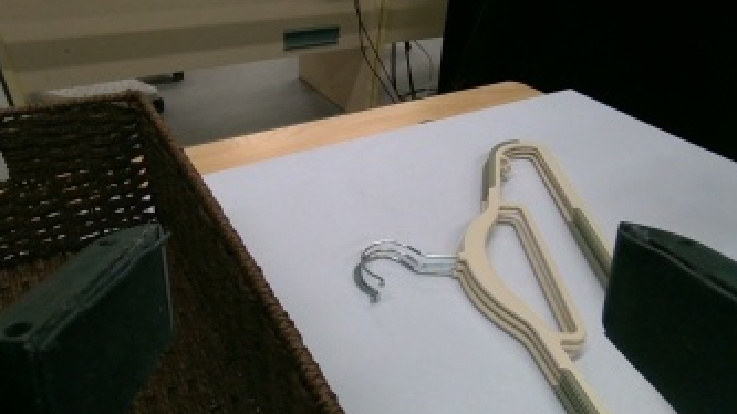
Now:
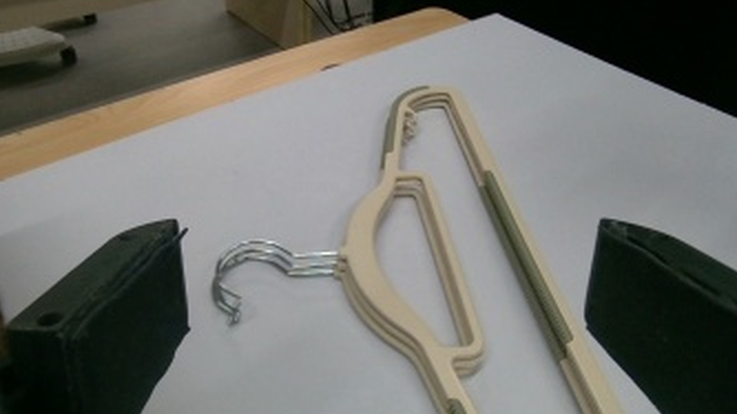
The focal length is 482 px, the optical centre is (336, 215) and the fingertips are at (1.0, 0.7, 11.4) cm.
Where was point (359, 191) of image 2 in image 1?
[466, 216]
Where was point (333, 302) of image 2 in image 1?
[454, 295]
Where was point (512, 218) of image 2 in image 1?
[601, 244]
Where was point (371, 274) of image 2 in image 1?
[487, 274]
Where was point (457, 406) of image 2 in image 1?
[568, 374]
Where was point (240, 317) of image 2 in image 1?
[380, 298]
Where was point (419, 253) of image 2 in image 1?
[521, 266]
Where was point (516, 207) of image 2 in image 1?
[603, 237]
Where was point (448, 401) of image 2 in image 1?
[560, 371]
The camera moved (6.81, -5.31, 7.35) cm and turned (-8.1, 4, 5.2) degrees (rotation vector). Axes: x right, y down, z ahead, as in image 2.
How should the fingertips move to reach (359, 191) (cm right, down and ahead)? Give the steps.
Same point in image 1: (466, 216)
Lens distortion: small
Corrected for the turn = (466, 216) rotated by (8.1, -4, -5.2) degrees = (428, 138)
Parallax in x = 428 - 359 = 69 px
Pixels from centre = 428 - 336 = 92 px
Depth = (focal length · move right - pixels from centre · move ahead) / parallax = (482 · 6.81 - 92 · 7.35) / 69 = (3282.42 - 676.2) / 69 = 2606.22 / 69 = 37.8 cm
Right of the camera = (x - centre x) · depth / focal length = (359 - 336) · 37.8 / 482 = 1.8 cm
Down from the camera = (y - centre y) · depth / focal length = (191 - 215) · 37.8 / 482 = -1.9 cm
From the fingertips = (right, down, depth) - fingertips = (1.8, -1.9, 37.8) - (1.0, 0.7, 11.4) = (0.8, -2.6, 26.4) cm
Would closing now pinch that exact spot? no
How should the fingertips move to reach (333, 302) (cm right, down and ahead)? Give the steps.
Same point in image 1: (454, 295)
Lens distortion: small
Corrected for the turn = (454, 295) rotated by (8.1, -4, -5.2) degrees = (421, 216)
Parallax in x = 421 - 333 = 88 px
Pixels from centre = 421 - 336 = 85 px
Depth = (focal length · move right - pixels from centre · move ahead) / parallax = (482 · 6.81 - 85 · 7.35) / 88 = (3282.42 - 624.75) / 88 = 2657.67 / 88 = 30.2 cm
Right of the camera = (x - centre x) · depth / focal length = (333 - 336) · 30.2 / 482 = -0.2 cm
Down from the camera = (y - centre y) · depth / focal length = (302 - 215) · 30.2 / 482 = 5.5 cm
From the fingertips = (right, down, depth) - fingertips = (-0.2, 5.5, 30.2) - (1.0, 0.7, 11.4) = (-1.2, 4.8, 18.8) cm
Would closing now pinch that exact spot? no
